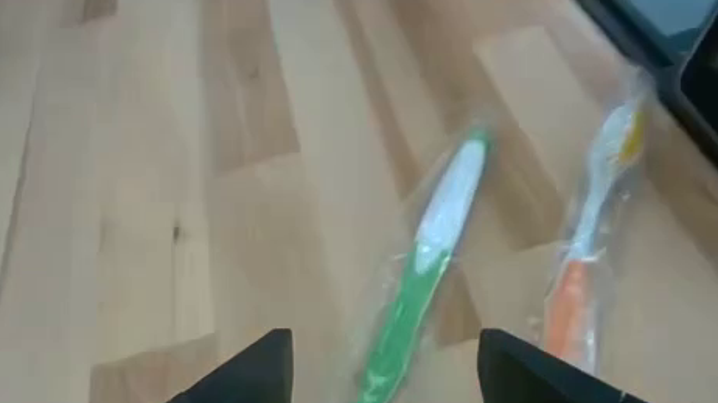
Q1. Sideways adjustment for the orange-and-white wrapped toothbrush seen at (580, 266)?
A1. right by 6.7 cm

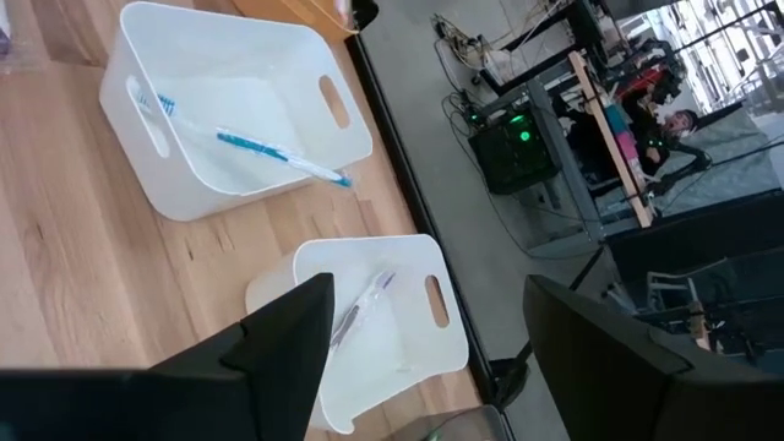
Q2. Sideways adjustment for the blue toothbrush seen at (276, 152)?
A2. left by 11.1 cm

